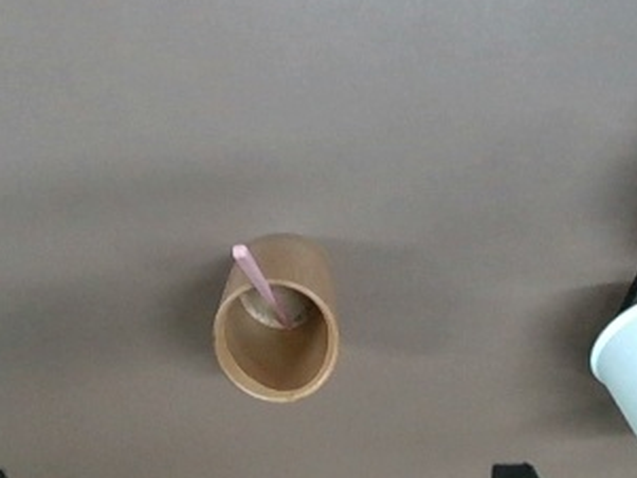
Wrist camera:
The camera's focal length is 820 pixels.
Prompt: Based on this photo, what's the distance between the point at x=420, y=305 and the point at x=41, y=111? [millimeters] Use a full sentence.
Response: The point at x=420, y=305 and the point at x=41, y=111 are 326 mm apart.

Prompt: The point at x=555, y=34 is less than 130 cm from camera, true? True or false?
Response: true

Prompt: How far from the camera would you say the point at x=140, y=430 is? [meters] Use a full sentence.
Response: The point at x=140, y=430 lies at roughly 0.67 m from the camera.

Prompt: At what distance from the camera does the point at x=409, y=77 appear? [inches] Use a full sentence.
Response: From the viewpoint of this photo, the point at x=409, y=77 is 24 in away.

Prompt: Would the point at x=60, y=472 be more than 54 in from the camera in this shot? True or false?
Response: false

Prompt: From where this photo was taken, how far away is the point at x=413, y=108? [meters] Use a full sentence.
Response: The point at x=413, y=108 has a depth from the camera of 0.61 m.

